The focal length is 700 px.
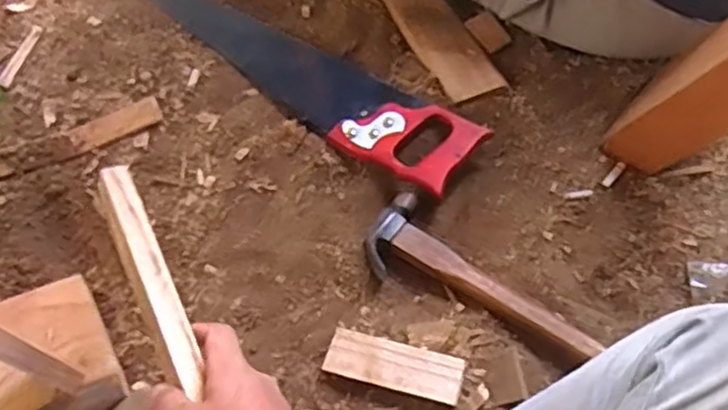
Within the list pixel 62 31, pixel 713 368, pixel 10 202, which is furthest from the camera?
pixel 62 31

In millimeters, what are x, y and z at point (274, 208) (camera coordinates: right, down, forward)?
(-90, 4, 716)

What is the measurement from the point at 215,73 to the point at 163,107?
69 millimetres

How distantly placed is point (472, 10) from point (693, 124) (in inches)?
12.68

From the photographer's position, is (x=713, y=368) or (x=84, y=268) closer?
(x=713, y=368)

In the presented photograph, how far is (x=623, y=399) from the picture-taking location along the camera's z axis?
0.43 metres

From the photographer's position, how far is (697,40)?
0.70 m

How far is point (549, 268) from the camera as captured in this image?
0.68 metres

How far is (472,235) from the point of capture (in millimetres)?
709

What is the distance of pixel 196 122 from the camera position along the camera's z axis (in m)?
0.77

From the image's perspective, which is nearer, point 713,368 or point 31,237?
point 713,368

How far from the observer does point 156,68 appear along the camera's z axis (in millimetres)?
797

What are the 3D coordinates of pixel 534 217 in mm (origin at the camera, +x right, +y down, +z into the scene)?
(175, 13, 706)

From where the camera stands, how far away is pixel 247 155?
2.423ft

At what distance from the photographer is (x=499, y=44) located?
31.95 inches

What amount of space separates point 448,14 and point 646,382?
53.3 centimetres

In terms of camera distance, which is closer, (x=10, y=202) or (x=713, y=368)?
(x=713, y=368)

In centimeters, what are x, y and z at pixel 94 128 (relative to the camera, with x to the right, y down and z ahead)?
(-28.7, -8.1, 76.7)

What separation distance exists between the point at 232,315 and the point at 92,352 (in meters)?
0.12

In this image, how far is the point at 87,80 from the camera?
31.49 inches

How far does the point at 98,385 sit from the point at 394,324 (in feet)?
0.86

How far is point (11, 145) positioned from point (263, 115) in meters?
0.26

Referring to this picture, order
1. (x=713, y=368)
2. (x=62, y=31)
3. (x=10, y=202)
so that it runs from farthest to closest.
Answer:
(x=62, y=31) > (x=10, y=202) > (x=713, y=368)
